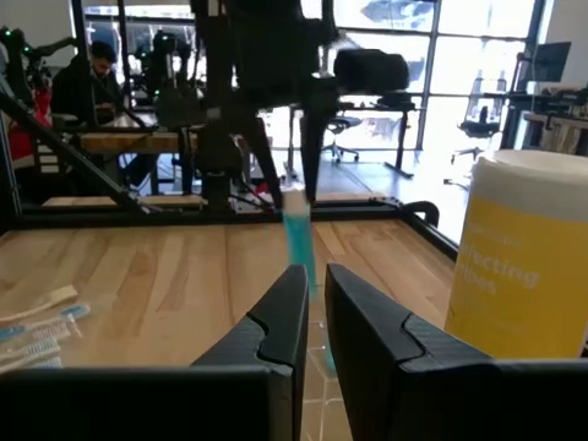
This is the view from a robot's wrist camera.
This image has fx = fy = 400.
lens-to-point (462, 184) distance = 391.8 centimetres.
distant one of point (56, 252), point (554, 261) = Point (56, 252).
sensor-to-point (560, 309) distance = 28.5 centimetres.
which farther point (260, 314) vs point (553, 158) = Point (553, 158).
